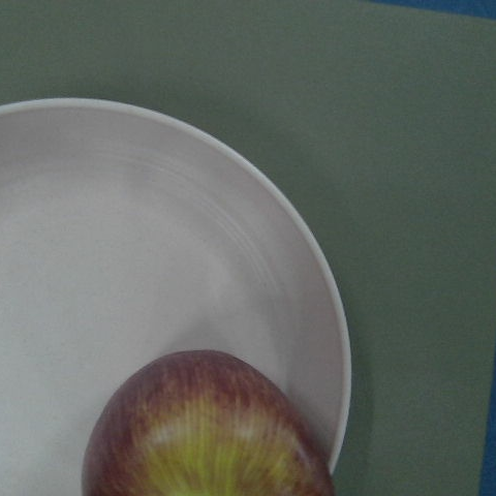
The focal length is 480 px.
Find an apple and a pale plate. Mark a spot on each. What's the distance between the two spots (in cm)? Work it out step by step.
Apple: pixel (196, 424), depth: about 15.3 cm
Pale plate: pixel (56, 243), depth: about 19.1 cm
Offset across the image: about 8.1 cm
Depth offset = 19.1 - 15.3 = 3.8 cm
Total distance = sqrt(offset across the image^2 + depth offset^2) = sqrt(8.1^2 + 3.8^2) = 8.9 cm
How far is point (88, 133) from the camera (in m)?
0.174
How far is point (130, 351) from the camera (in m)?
0.195
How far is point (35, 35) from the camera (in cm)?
19.1
